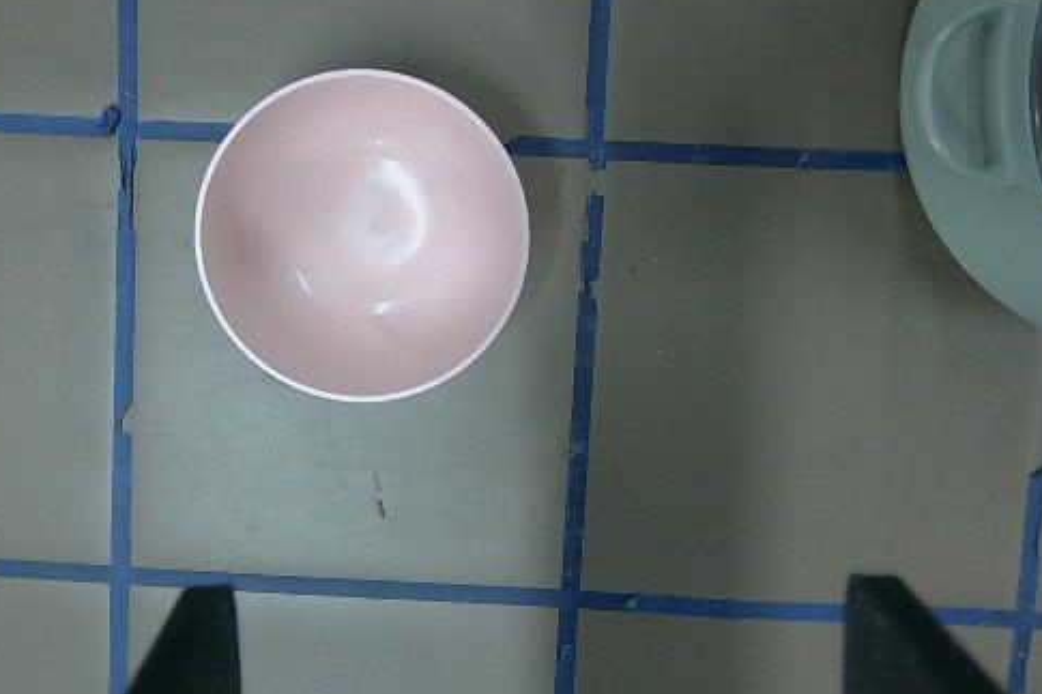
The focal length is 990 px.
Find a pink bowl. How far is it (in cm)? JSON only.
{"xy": [362, 215], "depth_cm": 50.5}
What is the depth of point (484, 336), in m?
0.450
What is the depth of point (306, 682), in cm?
53.8
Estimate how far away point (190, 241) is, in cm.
51.5
